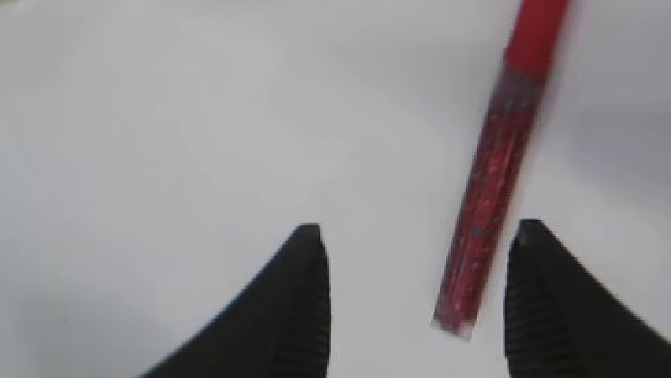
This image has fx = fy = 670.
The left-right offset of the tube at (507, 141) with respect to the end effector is 2.8 cm to the right.
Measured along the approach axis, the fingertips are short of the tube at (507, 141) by 6.7 cm.
